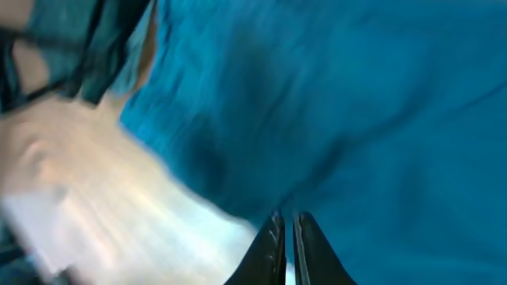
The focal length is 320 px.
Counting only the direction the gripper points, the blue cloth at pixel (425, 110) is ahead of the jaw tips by 5.3 inches.
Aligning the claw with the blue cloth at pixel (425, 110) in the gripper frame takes 3.6 inches right and 0.9 inches down.
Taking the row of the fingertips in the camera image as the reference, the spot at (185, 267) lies below it.
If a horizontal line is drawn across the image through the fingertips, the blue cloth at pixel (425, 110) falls above it.
